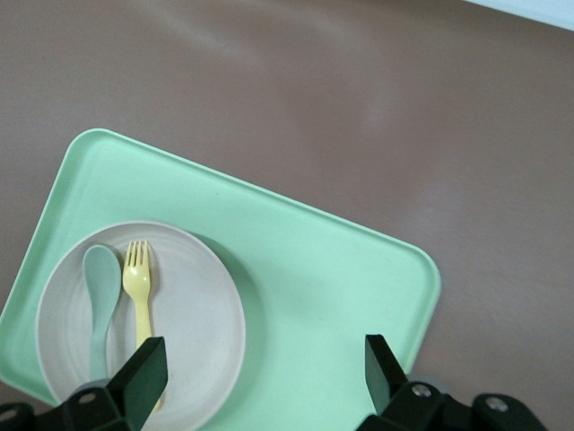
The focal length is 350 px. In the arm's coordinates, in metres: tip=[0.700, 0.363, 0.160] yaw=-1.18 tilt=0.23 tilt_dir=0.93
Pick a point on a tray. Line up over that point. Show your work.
Tray: pixel (321, 280)
Where the gripper would land: (296, 295)
Gap right in the picture ~ 0.024 m
Gap up in the picture ~ 0.013 m
Picture right, in the arm's axes = (cos(yaw), sin(yaw)) = (cos(-1.18), sin(-1.18)) = (0.381, -0.925)
Picture up, in the arm's axes = (-sin(yaw), cos(yaw)) = (0.925, 0.381)
Move = gap right * picture right + gap up * picture up = 0.024 * (0.381, -0.925) + 0.013 * (0.925, 0.381) = (0.021, -0.017) m
New position = tip + move = (0.700, 0.363) + (0.021, -0.017) = (0.721, 0.346) m
Distance to move = sqrt(0.021**2 + (-0.017)**2) = 0.027 m
Lined up to begin with (within 0.02 m)? 0.027 >= 0.02, so no
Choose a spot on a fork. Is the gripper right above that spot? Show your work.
Fork: pixel (136, 265)
Where the gripper would land: (296, 295)
Gap right in the picture ~ -0.151 m
Gap up in the picture ~ 0.029 m
Picture right, in the arm's axes = (cos(yaw), sin(yaw)) = (cos(-1.18), sin(-1.18)) = (0.381, -0.925)
Picture up, in the arm's axes = (-sin(yaw), cos(yaw)) = (0.925, 0.381)
Move = gap right * picture right + gap up * picture up = -0.151 * (0.381, -0.925) + 0.029 * (0.925, 0.381) = (-0.031, 0.151) m
New position = tip + move = (0.700, 0.363) + (-0.031, 0.151) = (0.669, 0.514) m
Distance to move = sqrt((-0.031)**2 + 0.151**2) = 0.154 m
Lined up (within 0.02 m)? 0.154 >= 0.02, so no
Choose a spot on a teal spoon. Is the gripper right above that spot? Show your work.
Teal spoon: pixel (102, 273)
Where the gripper would land: (296, 295)
Gap right in the picture ~ -0.183 m
Gap up in the picture ~ 0.021 m
Picture right, in the arm's axes = (cos(yaw), sin(yaw)) = (cos(-1.18), sin(-1.18)) = (0.381, -0.925)
Picture up, in the arm's axes = (-sin(yaw), cos(yaw)) = (0.925, 0.381)
Move = gap right * picture right + gap up * picture up = -0.183 * (0.381, -0.925) + 0.021 * (0.925, 0.381) = (-0.050, 0.177) m
New position = tip + move = (0.700, 0.363) + (-0.050, 0.177) = (0.650, 0.540) m
Distance to move = sqrt((-0.050)**2 + 0.177**2) = 0.184 m
Lined up (within 0.02 m)? 0.184 >= 0.02, so no
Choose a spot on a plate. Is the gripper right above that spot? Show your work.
Plate: pixel (195, 310)
Where the gripper would land: (296, 295)
Gap right in the picture ~ -0.094 m
Gap up in the picture ~ -0.014 m
Picture right, in the arm's axes = (cos(yaw), sin(yaw)) = (cos(-1.18), sin(-1.18)) = (0.381, -0.925)
Picture up, in the arm's axes = (-sin(yaw), cos(yaw)) = (0.925, 0.381)
Move = gap right * picture right + gap up * picture up = -0.094 * (0.381, -0.925) + (-0.014) * (0.925, 0.381) = (-0.049, 0.082) m
New position = tip + move = (0.700, 0.363) + (-0.049, 0.082) = (0.651, 0.445) m
Distance to move = sqrt((-0.049)**2 + 0.082**2) = 0.096 m
Lined up (within 0.02 m)? 0.096 >= 0.02, so no
